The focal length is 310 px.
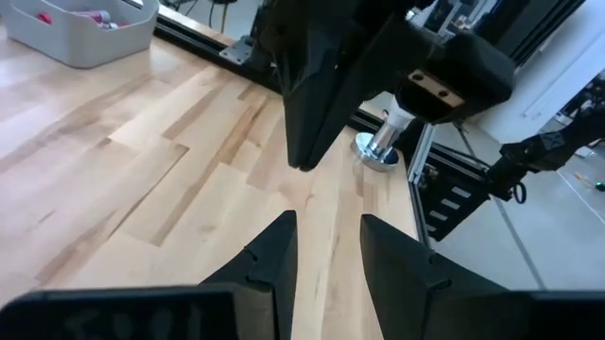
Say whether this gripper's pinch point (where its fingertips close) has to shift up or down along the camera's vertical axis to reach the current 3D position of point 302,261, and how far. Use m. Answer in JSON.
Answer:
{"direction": "down", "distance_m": 0.082}

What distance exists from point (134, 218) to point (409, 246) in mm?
304

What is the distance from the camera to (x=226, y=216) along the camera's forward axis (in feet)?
1.167

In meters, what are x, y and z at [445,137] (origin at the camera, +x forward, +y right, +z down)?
(3.192, 1.470, -0.371)

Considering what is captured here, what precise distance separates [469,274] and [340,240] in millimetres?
342

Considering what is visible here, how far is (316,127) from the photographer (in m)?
0.131

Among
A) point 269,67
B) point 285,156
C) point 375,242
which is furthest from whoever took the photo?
point 269,67

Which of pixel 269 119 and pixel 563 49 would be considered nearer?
pixel 269 119

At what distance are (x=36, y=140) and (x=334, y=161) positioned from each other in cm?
40.1

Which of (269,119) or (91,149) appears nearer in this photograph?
(91,149)

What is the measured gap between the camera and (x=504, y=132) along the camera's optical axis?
365.5 centimetres

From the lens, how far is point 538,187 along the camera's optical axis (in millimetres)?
3291

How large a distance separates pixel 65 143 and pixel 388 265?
39.5 centimetres

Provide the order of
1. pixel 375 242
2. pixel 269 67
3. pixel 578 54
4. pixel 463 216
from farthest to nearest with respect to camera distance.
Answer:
1. pixel 578 54
2. pixel 463 216
3. pixel 269 67
4. pixel 375 242

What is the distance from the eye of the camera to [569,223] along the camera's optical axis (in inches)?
114.40

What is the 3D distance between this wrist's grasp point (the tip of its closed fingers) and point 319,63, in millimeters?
70

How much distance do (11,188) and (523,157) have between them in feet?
2.707

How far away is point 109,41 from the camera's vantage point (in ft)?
1.508

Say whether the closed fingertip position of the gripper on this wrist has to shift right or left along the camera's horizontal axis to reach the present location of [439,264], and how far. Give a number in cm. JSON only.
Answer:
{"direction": "right", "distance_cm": 2.0}

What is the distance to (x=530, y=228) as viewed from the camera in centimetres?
253.0

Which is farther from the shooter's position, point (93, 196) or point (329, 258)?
point (329, 258)

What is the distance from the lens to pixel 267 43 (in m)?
0.161

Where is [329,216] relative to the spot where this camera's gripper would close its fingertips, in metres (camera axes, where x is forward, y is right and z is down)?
(0.316, 0.023, 0.042)

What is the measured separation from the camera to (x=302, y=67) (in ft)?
0.449

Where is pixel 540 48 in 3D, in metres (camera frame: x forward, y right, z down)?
(3.196, 2.481, -1.313)

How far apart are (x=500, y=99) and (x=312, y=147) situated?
0.112 m

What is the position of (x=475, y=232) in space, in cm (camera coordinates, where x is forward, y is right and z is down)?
(213.6, 119.9, 42.2)
